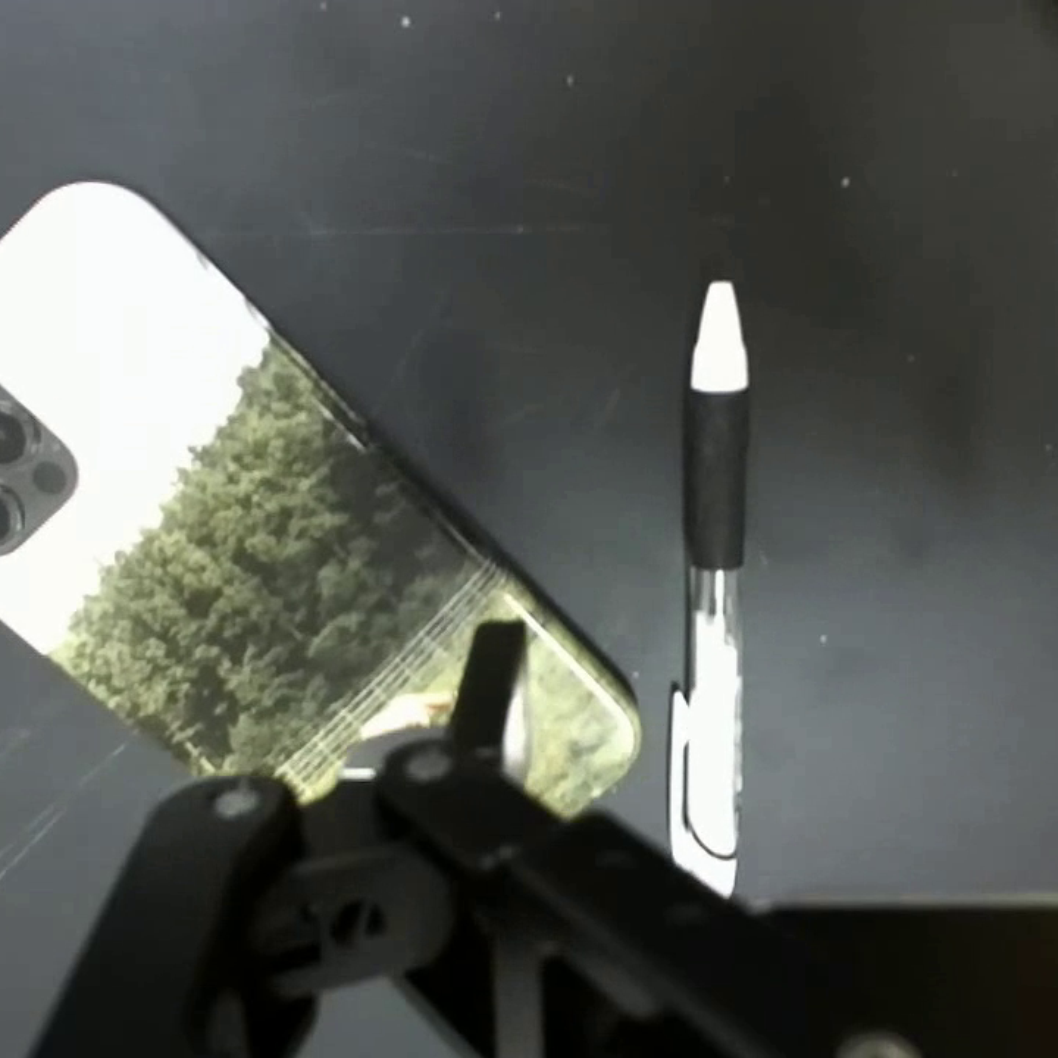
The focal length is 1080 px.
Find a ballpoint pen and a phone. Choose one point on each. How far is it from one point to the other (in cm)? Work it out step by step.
Ballpoint pen: pixel (706, 703), depth ~ 22.3 cm
Phone: pixel (105, 450), depth ~ 19.3 cm
Difference across the image ~ 12.1 cm
Depth difference = 22.3 - 19.3 = 3.0 cm
Straight-line distance = sqrt(difference across the image**2 + depth difference**2) = sqrt(12.1**2 + 3.0**2) = 12.5 cm
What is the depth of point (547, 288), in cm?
19.8
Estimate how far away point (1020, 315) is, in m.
0.206
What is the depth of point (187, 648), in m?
0.205
